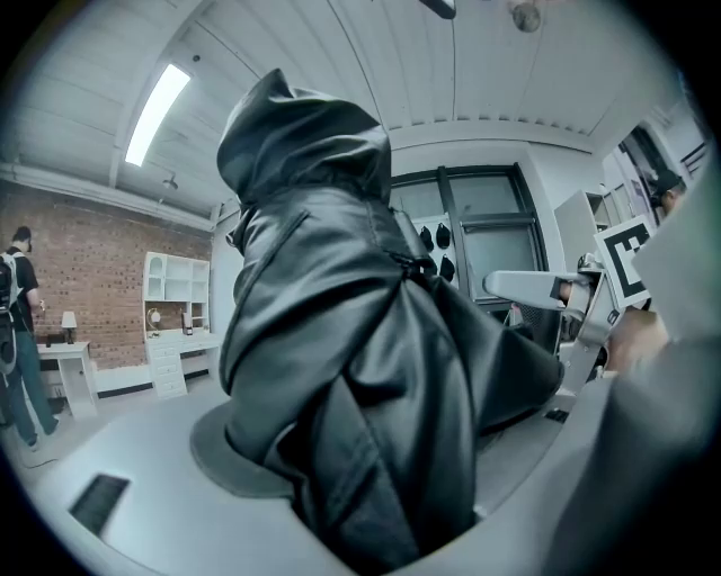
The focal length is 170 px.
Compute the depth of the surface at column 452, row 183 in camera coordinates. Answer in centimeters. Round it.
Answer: approx. 161 cm
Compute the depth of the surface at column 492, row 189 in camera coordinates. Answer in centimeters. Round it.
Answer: approx. 146 cm
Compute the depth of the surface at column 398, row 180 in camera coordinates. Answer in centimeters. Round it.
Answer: approx. 176 cm
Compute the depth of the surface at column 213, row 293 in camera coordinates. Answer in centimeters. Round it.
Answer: approx. 240 cm
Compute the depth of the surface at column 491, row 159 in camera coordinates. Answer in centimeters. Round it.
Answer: approx. 127 cm
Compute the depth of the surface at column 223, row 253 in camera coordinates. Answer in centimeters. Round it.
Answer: approx. 236 cm
